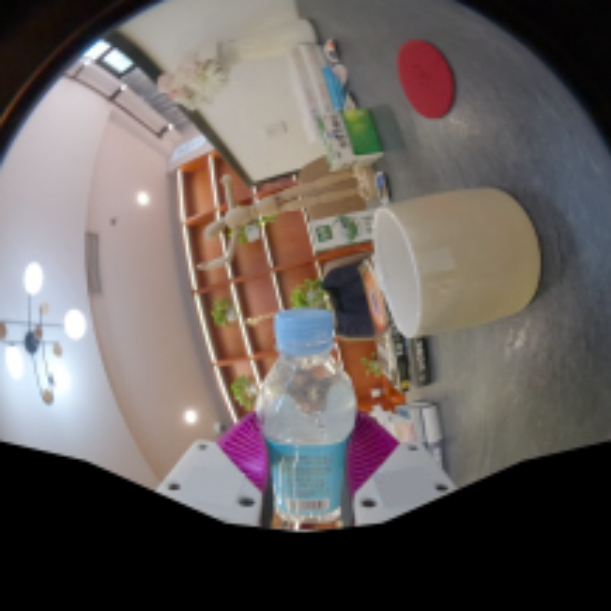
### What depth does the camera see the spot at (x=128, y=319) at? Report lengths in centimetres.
156.6 centimetres

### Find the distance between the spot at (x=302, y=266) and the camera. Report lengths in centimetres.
238.0 centimetres

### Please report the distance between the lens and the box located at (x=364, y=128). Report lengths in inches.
10.9 inches

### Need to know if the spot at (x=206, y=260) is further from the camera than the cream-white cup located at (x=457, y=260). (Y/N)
Y

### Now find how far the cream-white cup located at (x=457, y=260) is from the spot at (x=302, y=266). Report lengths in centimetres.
231.3 centimetres

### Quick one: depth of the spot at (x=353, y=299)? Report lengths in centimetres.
99.2 centimetres

